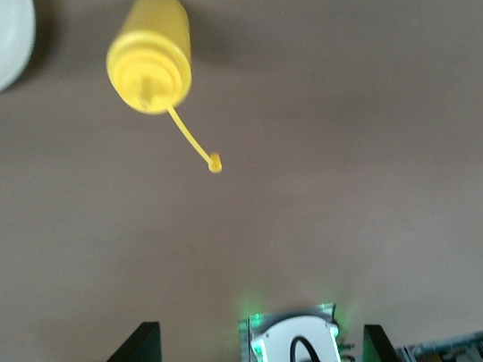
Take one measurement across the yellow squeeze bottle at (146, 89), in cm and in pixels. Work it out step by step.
Actual size ≈ 4.2 cm
Endpoints: (120, 95), (191, 79)
Size in pixels = √((191 - 120)² + (95 - 79)²) = 73 px
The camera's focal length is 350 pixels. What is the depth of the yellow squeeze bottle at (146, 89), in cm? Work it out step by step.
Depth = focal length · actual size / size in pixels = 350 · 4.2 / 73 = 20.1 cm
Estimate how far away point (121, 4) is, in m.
0.30
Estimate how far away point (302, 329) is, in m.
0.68
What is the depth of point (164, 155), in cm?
40.2
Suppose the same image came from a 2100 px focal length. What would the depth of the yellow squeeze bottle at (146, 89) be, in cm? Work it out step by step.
Depth = focal length · actual size / size in pixels = 2100 · 4.2 / 73 = 120.8 cm
